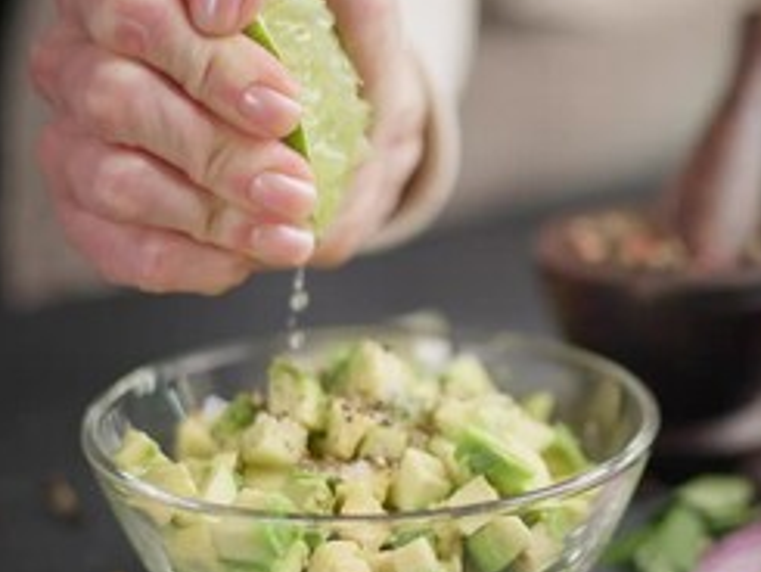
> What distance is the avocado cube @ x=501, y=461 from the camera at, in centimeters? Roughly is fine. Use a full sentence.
From the lens, the avocado cube @ x=501, y=461 is about 72 centimeters away.
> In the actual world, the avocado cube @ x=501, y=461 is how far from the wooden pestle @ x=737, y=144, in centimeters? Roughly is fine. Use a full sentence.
Measured in 3D, the distance from the avocado cube @ x=501, y=461 to the wooden pestle @ x=737, y=144 is 19 centimeters.
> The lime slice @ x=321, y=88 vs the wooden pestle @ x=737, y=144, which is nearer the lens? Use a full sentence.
Of the lime slice @ x=321, y=88 and the wooden pestle @ x=737, y=144, the shallower in depth is the lime slice.
